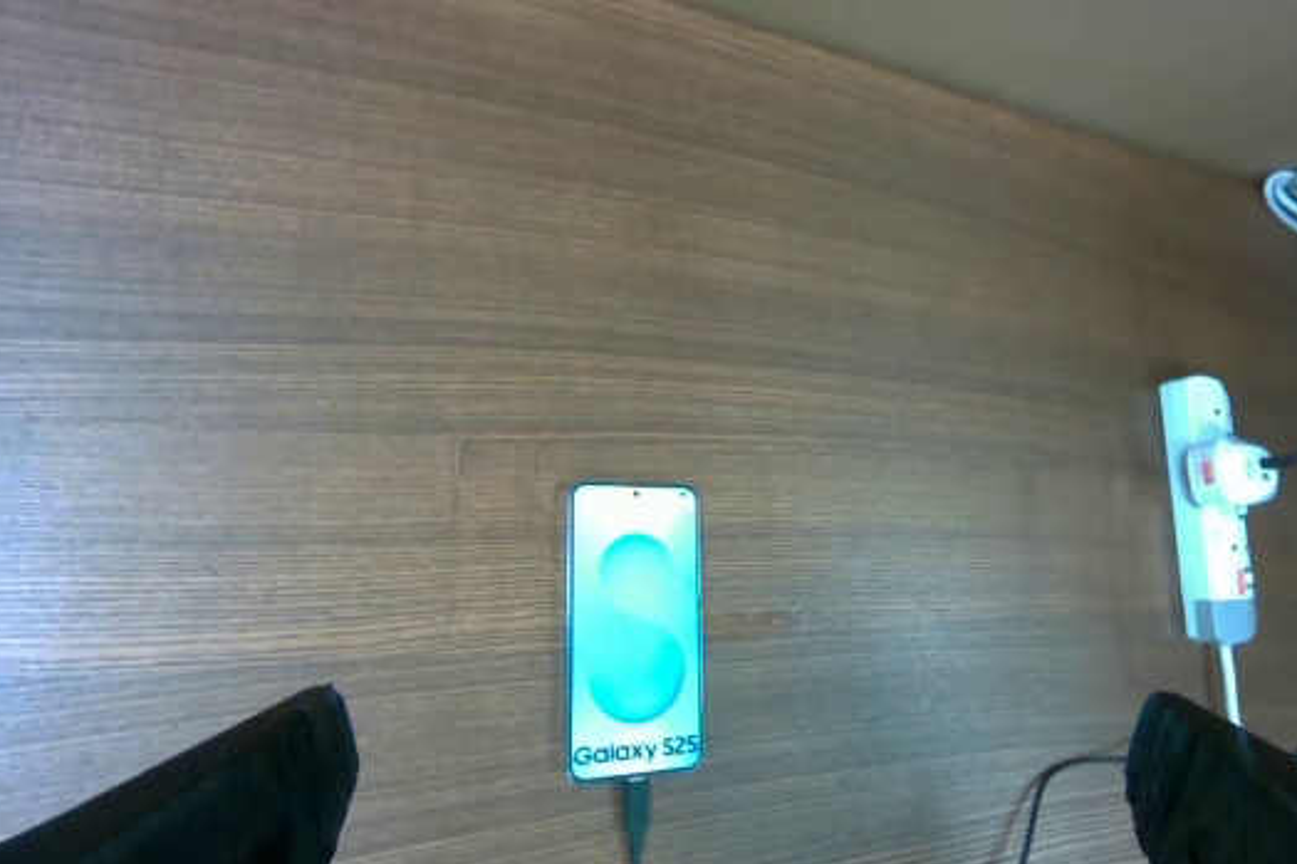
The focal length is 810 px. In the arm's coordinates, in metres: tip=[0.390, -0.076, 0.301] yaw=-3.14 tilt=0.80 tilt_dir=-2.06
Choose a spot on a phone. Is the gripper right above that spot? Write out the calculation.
Phone: pixel (634, 528)
Where the gripper would land: (453, 654)
Error right in the picture ≈ 0.083 m
Error up in the picture ≈ 0.064 m
Picture right, in the arm's axes = (cos(yaw), sin(yaw)) = (cos(-3.14), sin(-3.14)) = (-1.000, -0.002)
Picture up, in the arm's axes = (-sin(yaw), cos(yaw)) = (0.002, -1.000)
Move = error right · picture right + error up · picture up = 0.083 · (-1.000, -0.002) + 0.064 · (0.002, -1.000) = (-0.083, -0.064) m
Goal = tip + move = (0.390, -0.076) + (-0.083, -0.064) = (0.307, -0.140) m
Length of the move = √((-0.083)² + (-0.064)²) = 0.105 m
Lined up (within 0.02 m)? 0.105 ≥ 0.02, so no
